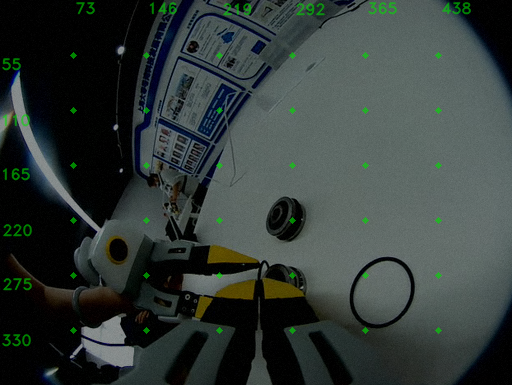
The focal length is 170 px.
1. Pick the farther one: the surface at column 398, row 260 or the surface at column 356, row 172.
The surface at column 356, row 172 is deeper.
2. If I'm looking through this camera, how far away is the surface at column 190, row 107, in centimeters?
I'd estimate 228.4 centimetres.
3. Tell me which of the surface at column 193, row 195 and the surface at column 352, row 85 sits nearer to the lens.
Should be the surface at column 352, row 85.
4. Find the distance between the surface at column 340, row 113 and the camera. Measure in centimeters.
It's roughly 18.0 centimetres from the lens.
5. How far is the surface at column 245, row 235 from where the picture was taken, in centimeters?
Estimated at 26.2 centimetres.
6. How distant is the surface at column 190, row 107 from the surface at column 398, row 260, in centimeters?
It's about 280.4 centimetres.
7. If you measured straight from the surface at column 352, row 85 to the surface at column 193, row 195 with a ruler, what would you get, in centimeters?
Best guess: 240.8 centimetres.
